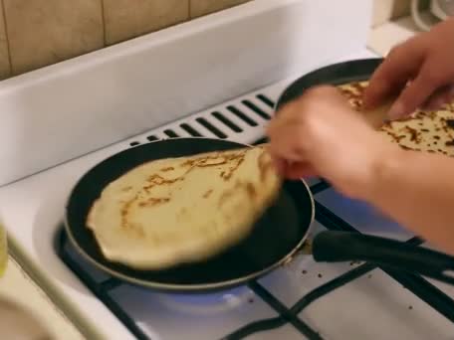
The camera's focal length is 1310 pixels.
Prompt: What's the range from the camera to the black pan handle located at (397, 258), in meters? Reply in plain English.
Response: Maybe 1.24 m.

Prompt: What's the range from the camera to the metal pan rim located at (187, 286), in meters? Reply in plain English.
Response: Maybe 1.22 m.

Prompt: What's the range from the camera to the white ventilation grille located at (221, 121), in meters? Reply in plain English.
Response: Maybe 1.51 m.

Prompt: What's the range from the camera to the golden brown pancake located at (182, 208), in meters? Reply in plain English.
Response: Maybe 1.33 m.

